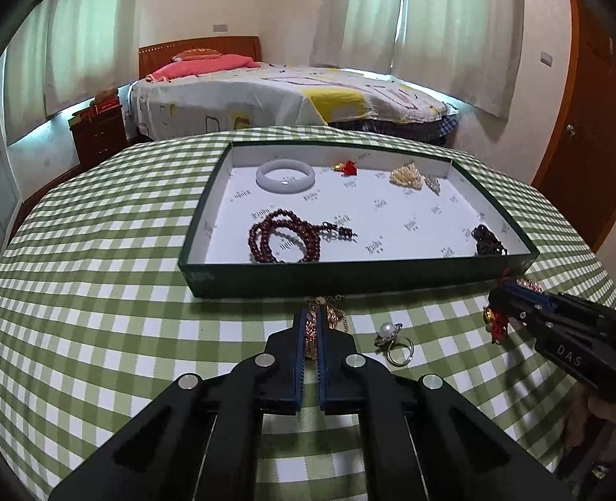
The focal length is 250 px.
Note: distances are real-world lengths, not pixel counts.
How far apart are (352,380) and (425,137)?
4.393 feet

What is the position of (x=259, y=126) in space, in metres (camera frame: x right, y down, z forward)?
(-0.127, -0.324, 0.579)

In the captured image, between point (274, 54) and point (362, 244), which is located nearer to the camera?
point (362, 244)

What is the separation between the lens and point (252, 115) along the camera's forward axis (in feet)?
1.902

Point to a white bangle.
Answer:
(285, 176)

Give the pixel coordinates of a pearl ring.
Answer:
(395, 340)

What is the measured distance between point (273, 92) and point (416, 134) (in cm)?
76.7

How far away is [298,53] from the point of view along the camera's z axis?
1846 millimetres

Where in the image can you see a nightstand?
(98,134)

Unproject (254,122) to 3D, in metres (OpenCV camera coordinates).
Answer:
(-0.145, -0.344, 0.586)

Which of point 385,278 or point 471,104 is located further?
point 471,104

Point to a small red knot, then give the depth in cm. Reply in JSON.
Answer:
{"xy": [348, 168], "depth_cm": 29.8}

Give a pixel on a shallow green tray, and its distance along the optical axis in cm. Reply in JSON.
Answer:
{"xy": [351, 276], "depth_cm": 15.5}

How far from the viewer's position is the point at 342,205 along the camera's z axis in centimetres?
25.0

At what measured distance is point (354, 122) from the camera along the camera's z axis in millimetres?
596

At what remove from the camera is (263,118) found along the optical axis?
55.9 centimetres

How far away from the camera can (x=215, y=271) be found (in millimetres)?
139

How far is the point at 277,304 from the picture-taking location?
0.163 metres

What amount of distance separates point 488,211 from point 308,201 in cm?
23.6

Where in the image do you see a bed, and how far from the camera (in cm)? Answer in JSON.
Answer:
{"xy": [295, 98], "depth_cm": 47.3}

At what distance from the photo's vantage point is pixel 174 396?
2.04 inches

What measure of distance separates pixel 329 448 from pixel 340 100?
64.6 centimetres

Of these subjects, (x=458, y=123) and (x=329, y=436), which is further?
(x=458, y=123)
